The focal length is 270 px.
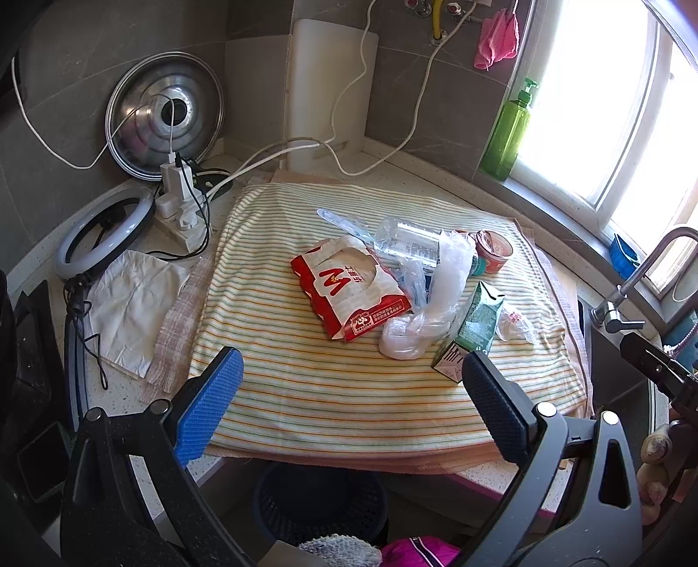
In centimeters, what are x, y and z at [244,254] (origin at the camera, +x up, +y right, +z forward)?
(3.5, -15.5, 37.6)

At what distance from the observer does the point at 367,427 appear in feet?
0.826

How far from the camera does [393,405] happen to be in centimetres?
26.4

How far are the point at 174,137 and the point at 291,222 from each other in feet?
1.137

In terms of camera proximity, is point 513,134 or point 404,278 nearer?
point 404,278

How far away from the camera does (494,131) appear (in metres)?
0.523

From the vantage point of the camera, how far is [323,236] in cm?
42.2

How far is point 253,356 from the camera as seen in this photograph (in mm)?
277

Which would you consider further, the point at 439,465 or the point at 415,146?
the point at 415,146

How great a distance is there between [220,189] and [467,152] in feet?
1.865

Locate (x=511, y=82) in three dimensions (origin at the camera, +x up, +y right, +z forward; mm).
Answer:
(445, 369, 409)

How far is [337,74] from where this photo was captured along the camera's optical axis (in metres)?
0.461

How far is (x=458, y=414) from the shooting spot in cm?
25.6

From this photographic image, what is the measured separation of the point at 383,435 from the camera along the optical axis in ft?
0.813

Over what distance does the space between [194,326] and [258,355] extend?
9.3 cm

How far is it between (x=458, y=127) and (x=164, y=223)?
0.656m

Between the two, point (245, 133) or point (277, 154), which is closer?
point (277, 154)

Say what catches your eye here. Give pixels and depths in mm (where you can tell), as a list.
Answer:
- crumpled white wrapper (517, 322): 329 mm
- pot lid (166, 113): 380 mm
- green milk carton (473, 327): 256 mm
- dark mesh bin (319, 502)
- clear bottle (408, 242)
- clear plastic bag (432, 301)
